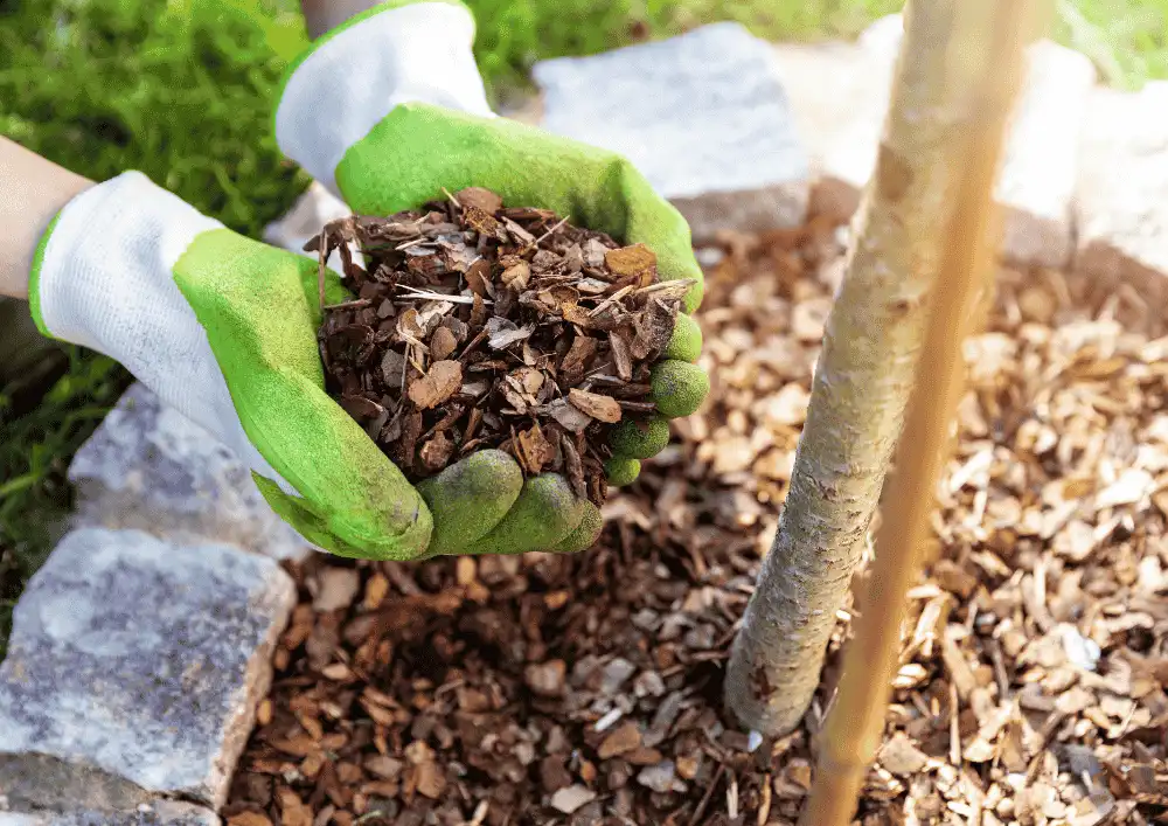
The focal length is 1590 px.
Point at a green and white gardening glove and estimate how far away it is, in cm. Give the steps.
Location: (226, 354)
Endpoints: (71, 200), (425, 554)
Apparent size = √((425 − 71)² + (554 − 200)²) = 501 px
Real size ≈ 20.7 cm
Depth = focal length × real size ÷ apparent size = 1590 × 20.7 ÷ 501 = 65.7 cm
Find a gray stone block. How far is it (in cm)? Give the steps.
Location: (692, 124)
Endpoints: (537, 63), (808, 178)
Apparent size = √((808 − 537)² + (178 − 63)²) = 294 px
Real size ≈ 17.7 cm
Depth = focal length × real size ÷ apparent size = 1590 × 17.7 ÷ 294 = 95.7 cm
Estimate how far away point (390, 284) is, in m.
0.680
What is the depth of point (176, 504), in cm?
77.3
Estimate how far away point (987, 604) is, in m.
0.743
